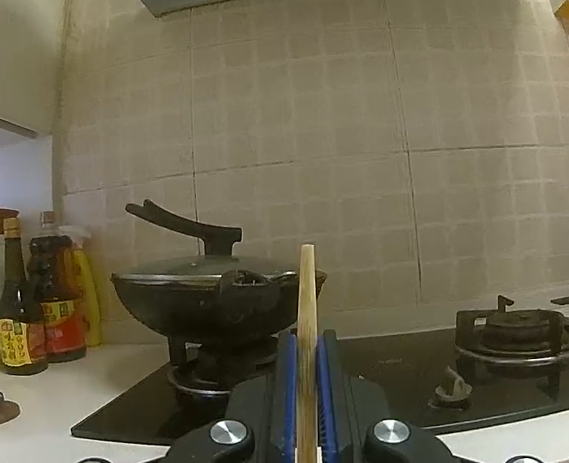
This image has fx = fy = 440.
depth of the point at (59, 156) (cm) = 95
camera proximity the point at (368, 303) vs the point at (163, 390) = point at (163, 390)
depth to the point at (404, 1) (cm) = 86
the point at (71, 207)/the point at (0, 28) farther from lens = point at (71, 207)
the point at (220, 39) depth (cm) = 91
